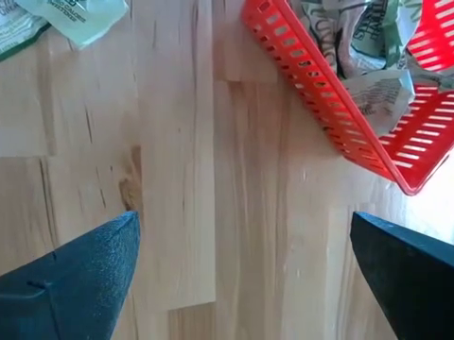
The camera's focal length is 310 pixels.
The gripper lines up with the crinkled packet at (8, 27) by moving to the left.
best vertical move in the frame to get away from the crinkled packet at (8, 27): down
